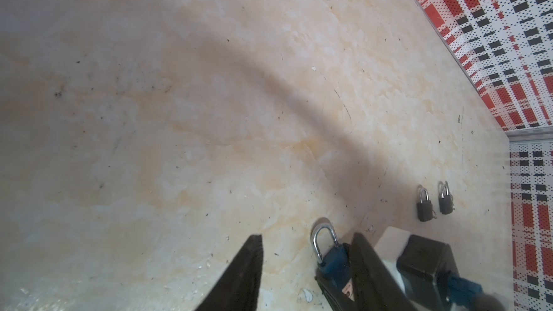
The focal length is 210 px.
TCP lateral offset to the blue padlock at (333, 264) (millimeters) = 33 right
